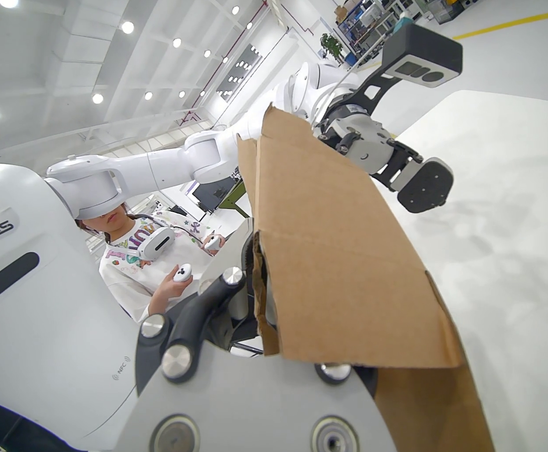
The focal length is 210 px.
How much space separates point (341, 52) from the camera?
3.566 metres

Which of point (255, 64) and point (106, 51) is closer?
point (106, 51)

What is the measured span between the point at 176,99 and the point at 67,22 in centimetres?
320.0

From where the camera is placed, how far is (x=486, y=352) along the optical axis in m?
0.181

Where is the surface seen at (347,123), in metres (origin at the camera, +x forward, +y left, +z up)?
(0.233, -0.084, 0.118)

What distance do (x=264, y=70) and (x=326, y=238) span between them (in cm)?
641.1

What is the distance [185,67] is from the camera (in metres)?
5.102

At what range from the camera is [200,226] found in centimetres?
96.9

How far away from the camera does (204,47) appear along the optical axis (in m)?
4.982

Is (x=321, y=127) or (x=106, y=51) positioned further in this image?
(x=106, y=51)

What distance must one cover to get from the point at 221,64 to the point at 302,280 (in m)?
7.359

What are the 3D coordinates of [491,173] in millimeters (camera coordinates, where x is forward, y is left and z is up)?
(270, -302, 72)

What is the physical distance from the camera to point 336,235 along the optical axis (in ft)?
0.271

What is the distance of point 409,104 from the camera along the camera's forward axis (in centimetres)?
159.4

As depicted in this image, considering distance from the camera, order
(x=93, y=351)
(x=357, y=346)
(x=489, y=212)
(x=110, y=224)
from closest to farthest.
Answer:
(x=357, y=346), (x=489, y=212), (x=93, y=351), (x=110, y=224)

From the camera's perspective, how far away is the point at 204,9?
403.8 cm

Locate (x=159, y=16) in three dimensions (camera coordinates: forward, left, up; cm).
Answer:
(361.7, 228.1, 418.7)

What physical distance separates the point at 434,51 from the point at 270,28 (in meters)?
6.728

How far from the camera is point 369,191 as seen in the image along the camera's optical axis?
0.104 metres

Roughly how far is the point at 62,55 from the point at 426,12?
5.471m

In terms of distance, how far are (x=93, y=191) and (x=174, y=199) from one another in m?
5.165

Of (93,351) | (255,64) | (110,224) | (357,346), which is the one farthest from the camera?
(255,64)

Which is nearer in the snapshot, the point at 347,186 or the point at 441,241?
the point at 347,186
